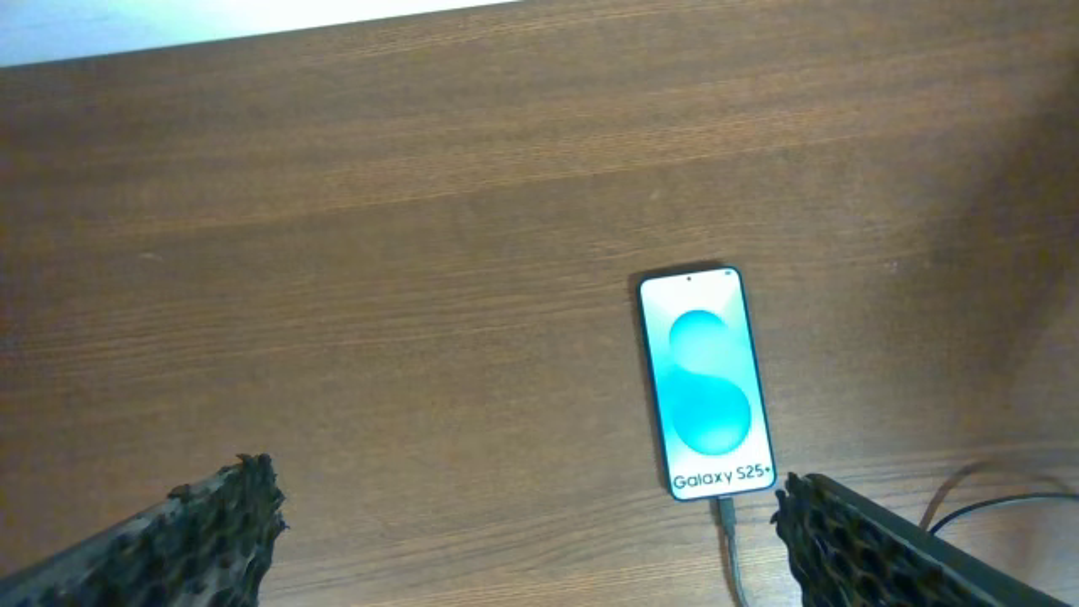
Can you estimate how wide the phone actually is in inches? Around 2.9 inches
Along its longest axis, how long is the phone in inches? Around 6.2 inches
